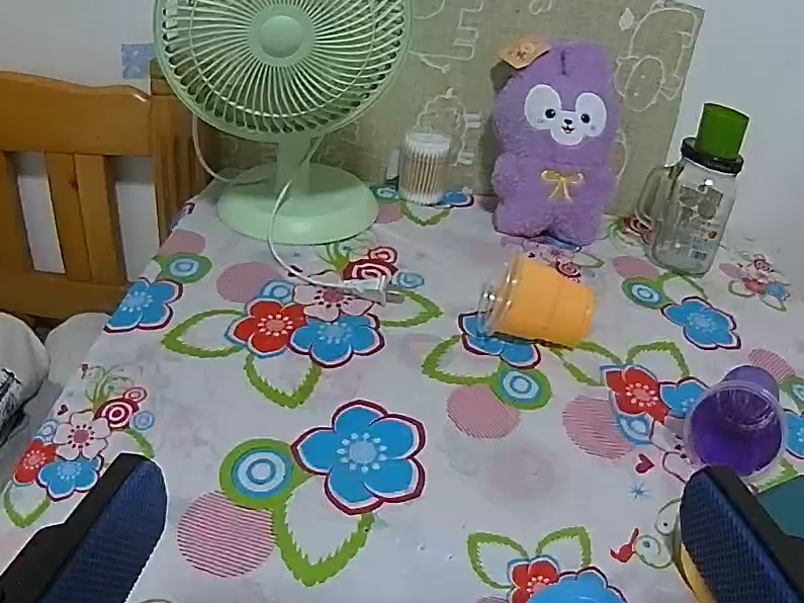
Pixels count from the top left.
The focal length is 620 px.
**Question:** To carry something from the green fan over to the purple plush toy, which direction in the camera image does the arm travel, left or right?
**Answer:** right

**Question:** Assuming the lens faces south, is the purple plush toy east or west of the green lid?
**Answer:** east

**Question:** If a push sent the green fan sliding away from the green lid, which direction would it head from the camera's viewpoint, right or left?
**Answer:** left

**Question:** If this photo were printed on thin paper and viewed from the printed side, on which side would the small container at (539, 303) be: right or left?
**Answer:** right

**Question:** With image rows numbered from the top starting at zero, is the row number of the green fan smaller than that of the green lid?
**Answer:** yes

